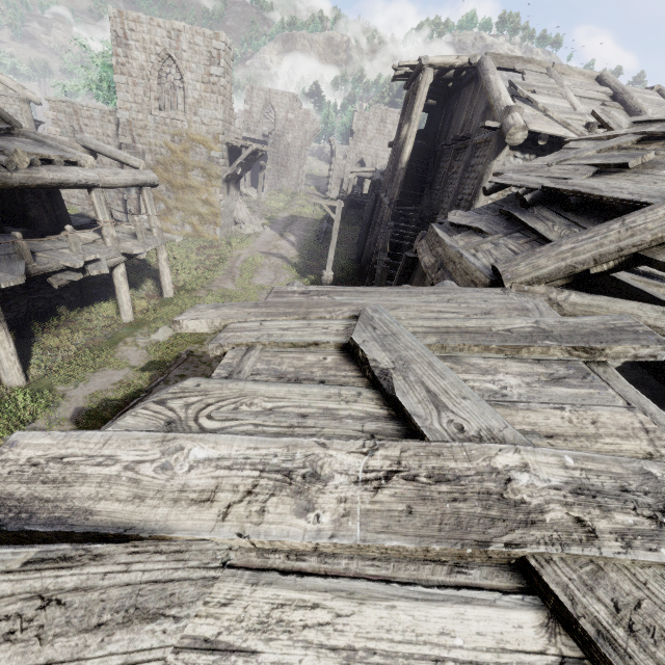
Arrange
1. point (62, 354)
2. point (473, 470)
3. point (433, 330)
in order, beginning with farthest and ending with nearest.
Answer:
point (62, 354), point (433, 330), point (473, 470)

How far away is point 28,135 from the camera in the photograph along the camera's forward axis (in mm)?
10047

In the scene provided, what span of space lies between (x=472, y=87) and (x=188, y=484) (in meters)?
17.4

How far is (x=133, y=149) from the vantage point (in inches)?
805

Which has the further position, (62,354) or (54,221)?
(54,221)

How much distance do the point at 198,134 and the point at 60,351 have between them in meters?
16.1

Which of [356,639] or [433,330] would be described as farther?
[433,330]

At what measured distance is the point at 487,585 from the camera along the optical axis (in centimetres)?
112

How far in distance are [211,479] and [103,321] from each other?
1319 centimetres

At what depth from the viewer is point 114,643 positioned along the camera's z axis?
0.95m

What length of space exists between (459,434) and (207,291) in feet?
50.9

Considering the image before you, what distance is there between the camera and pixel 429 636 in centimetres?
101

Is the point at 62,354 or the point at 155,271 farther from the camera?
the point at 155,271

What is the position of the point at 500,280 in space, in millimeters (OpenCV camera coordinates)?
(1983, -620, 3930)

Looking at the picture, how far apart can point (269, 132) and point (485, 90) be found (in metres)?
30.8

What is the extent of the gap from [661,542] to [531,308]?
2.51 m

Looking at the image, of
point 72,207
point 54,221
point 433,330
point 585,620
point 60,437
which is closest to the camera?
point 585,620

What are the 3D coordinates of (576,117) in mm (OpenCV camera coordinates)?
(7517, -6619, 10258)

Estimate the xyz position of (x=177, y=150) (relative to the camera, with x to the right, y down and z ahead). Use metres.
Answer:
(-9.58, -11.25, 20.52)

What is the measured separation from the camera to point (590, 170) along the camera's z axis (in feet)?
17.3

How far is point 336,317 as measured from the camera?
304 centimetres

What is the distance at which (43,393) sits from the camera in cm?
835

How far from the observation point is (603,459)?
4.68ft
